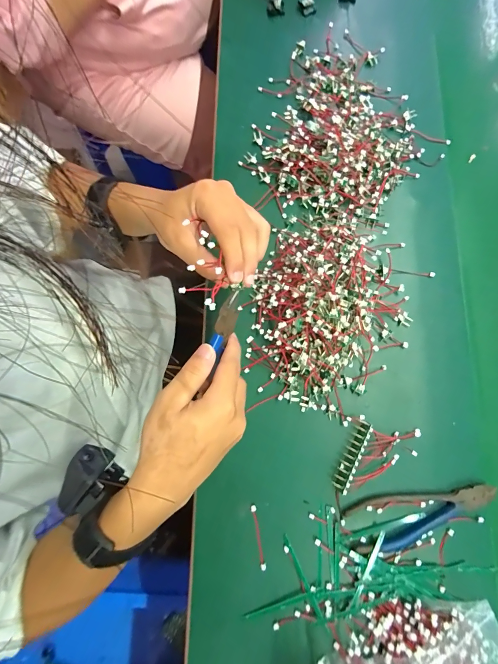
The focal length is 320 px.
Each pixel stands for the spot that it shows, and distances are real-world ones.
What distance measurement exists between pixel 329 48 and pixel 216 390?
49.7cm

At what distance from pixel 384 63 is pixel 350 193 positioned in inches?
18.87

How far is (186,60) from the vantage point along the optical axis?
0.567 meters

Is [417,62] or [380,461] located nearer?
[380,461]

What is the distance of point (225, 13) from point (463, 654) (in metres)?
0.819

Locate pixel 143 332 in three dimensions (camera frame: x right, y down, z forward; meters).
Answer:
(-0.168, 0.001, 0.503)

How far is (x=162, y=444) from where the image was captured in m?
0.234

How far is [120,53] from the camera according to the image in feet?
1.631

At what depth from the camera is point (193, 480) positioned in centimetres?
24.7

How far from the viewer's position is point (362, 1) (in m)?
0.573

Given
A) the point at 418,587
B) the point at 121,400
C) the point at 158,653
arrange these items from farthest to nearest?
the point at 158,653
the point at 121,400
the point at 418,587

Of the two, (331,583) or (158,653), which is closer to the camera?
(331,583)

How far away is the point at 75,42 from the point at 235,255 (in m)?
0.503

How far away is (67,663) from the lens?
24.98 inches

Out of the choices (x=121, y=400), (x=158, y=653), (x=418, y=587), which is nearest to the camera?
(x=418, y=587)

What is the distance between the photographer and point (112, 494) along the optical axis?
267 millimetres

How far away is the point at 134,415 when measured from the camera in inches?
18.99

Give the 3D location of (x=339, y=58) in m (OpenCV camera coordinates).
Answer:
(0.124, -0.375, 0.432)

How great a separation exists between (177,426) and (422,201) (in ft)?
1.270

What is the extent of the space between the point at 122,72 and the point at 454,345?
0.651 metres

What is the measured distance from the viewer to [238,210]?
0.899 feet

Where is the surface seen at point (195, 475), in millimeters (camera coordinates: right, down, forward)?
(-41, 112, 246)

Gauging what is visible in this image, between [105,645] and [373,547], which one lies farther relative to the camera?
[105,645]
